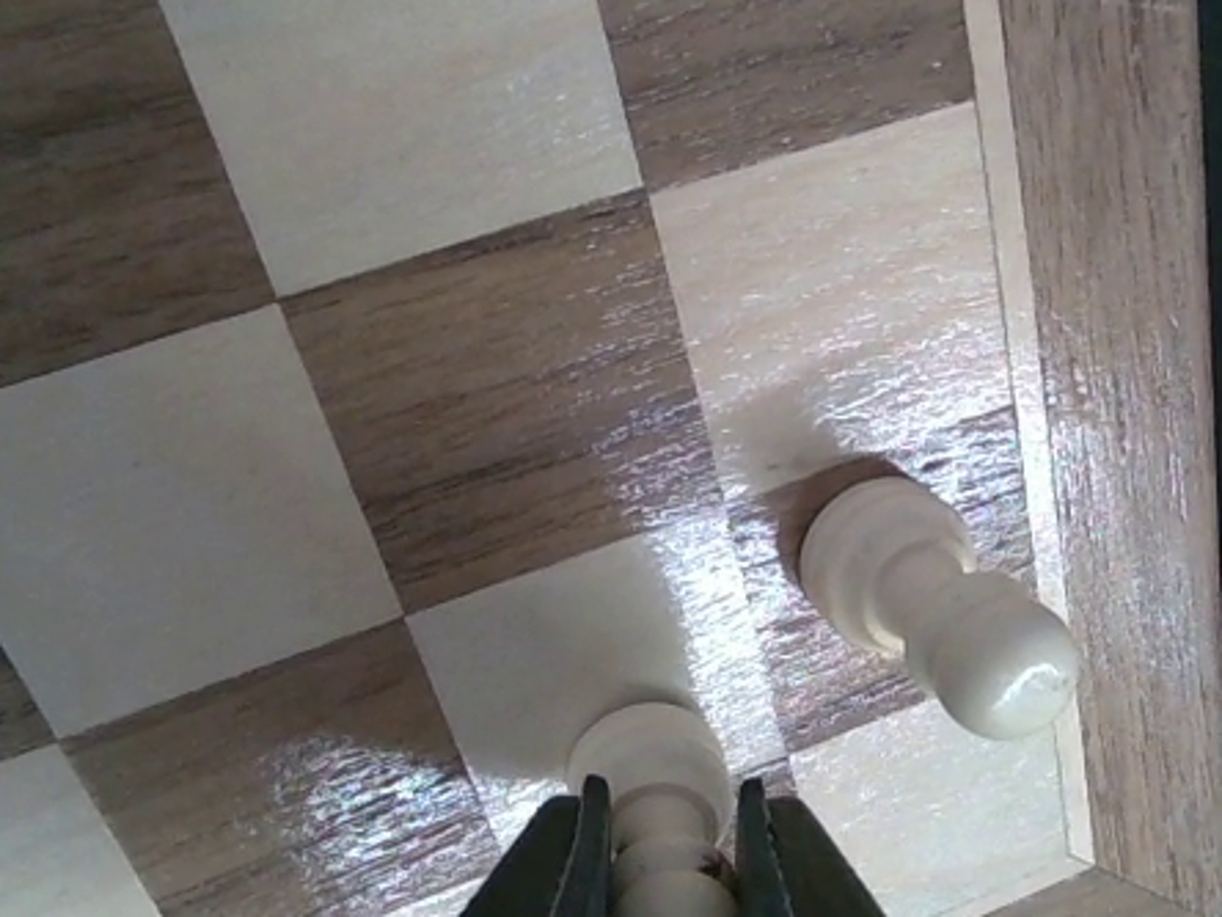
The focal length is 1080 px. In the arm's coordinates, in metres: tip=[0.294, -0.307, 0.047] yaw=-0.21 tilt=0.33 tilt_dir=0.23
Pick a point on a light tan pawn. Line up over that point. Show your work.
Light tan pawn: pixel (672, 871)
Where the gripper would land: (677, 851)
Offset right in the picture ≈ -0.003 m
Offset up in the picture ≈ 0.005 m
Picture right, in the arm's axes = (cos(yaw), sin(yaw)) = (cos(-0.21), sin(-0.21)) = (0.978, -0.208)
Picture up, in the arm's axes = (-sin(yaw), cos(yaw)) = (0.208, 0.978)
Move = offset right × picture right + offset up × picture up = -0.003 × (0.978, -0.208) + 0.005 × (0.208, 0.978) = (-0.002, 0.006) m
New position = tip + move = (0.294, -0.307) + (-0.002, 0.006) = (0.292, -0.301) m
Length of the move = √((-0.002)² + 0.006²) = 0.006 m
Lined up before the move (within 0.02 m)? 0.006 < 0.02, so yes
